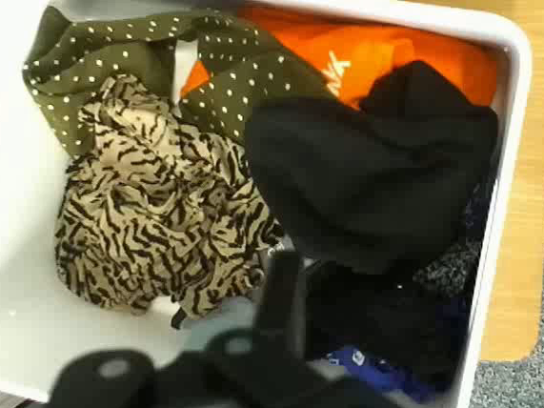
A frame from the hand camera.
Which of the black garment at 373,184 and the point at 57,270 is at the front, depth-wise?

the black garment at 373,184

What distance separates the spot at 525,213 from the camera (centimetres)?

about 52.0 centimeters

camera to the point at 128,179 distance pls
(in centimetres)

about 56.5 centimeters

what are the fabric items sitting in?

a white bin

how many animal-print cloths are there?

just one

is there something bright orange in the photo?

yes, there's a bright orange fabric item near the top.

